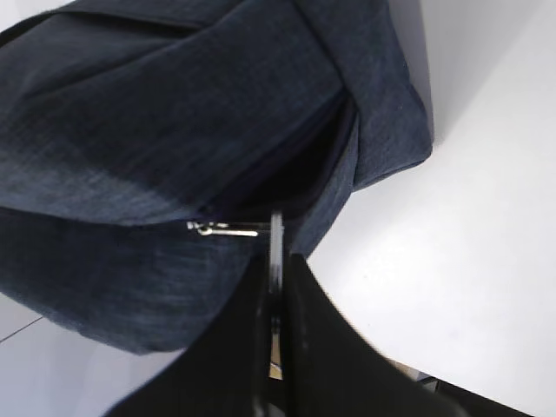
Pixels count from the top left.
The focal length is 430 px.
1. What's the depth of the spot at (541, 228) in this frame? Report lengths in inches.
Roughly 8.5 inches from the viewpoint.
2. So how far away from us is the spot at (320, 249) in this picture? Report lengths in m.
Roughly 0.340 meters.
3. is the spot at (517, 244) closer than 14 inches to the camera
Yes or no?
yes
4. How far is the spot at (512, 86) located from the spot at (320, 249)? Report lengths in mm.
Somewhere around 187 millimeters.
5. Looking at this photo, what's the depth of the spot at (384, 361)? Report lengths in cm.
Around 7.0 centimeters.
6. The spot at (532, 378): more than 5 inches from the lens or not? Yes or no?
yes
